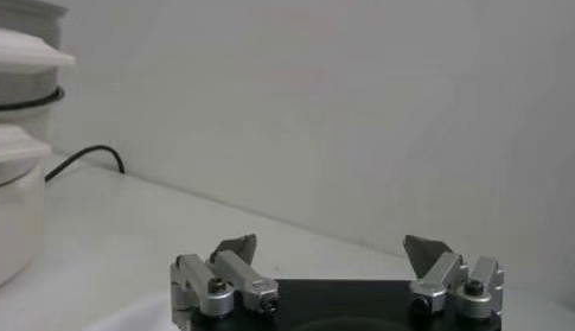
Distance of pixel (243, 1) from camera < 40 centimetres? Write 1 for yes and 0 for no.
0
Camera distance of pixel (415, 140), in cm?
47.5 centimetres.
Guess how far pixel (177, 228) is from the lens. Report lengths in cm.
47.7 centimetres.
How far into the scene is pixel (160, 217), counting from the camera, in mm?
497 millimetres.
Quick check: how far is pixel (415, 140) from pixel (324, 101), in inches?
5.0 inches.
